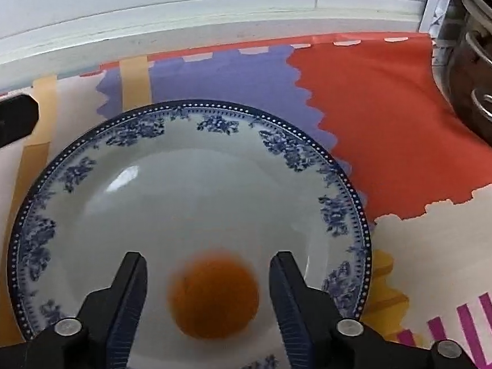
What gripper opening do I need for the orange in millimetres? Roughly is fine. Approx. 50 millimeters.
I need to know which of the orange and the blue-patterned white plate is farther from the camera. The blue-patterned white plate.
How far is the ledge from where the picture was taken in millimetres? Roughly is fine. Approx. 294 millimeters.
